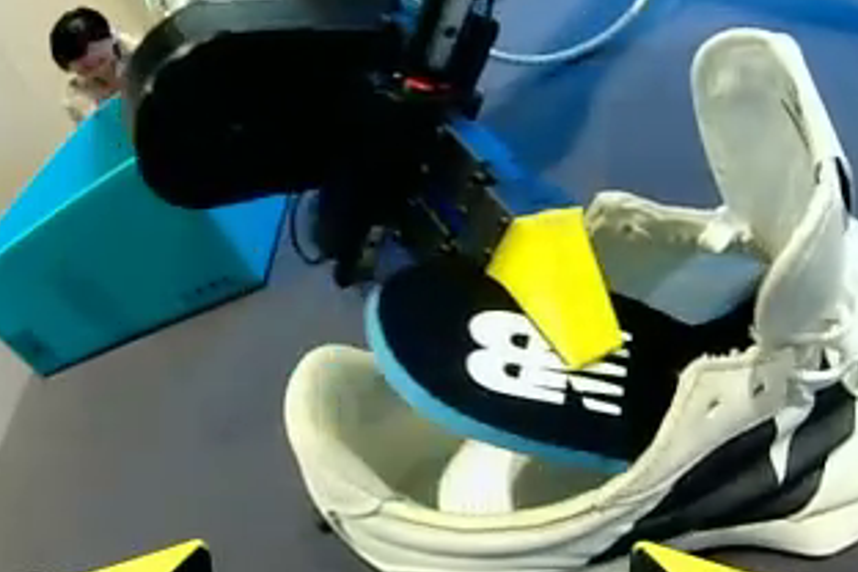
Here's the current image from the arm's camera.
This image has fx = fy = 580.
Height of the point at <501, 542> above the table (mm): 77
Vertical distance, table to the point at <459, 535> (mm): 79
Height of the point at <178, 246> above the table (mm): 63
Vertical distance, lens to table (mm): 225
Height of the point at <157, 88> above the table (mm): 202
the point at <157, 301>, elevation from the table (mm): 26
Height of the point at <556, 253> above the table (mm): 128
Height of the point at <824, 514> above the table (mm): 25
